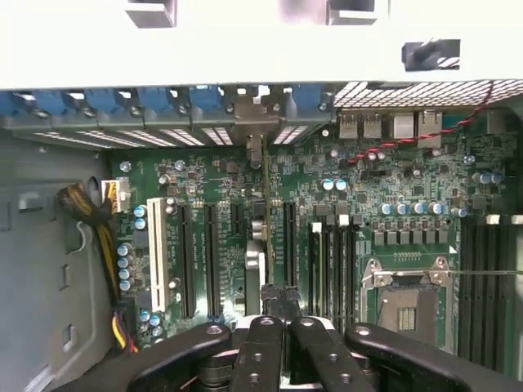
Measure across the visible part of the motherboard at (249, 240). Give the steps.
Actual span ≈ 27.4 cm
Edge pixels: (118, 244), (460, 234)
Span in pixels = √((460 - 118)² + (244 - 234)²) = 342 px
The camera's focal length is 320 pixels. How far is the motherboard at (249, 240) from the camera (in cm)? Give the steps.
Distance = focal length · actual span / span in pixels = 320 · 27.4 / 342 = 25.6 cm
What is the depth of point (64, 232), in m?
0.195
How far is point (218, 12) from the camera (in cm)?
25.4
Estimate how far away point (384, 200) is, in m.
0.255
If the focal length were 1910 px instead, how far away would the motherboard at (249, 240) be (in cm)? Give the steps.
Distance = focal length · actual span / span in pixels = 1910 · 27.4 / 342 = 153.0 cm
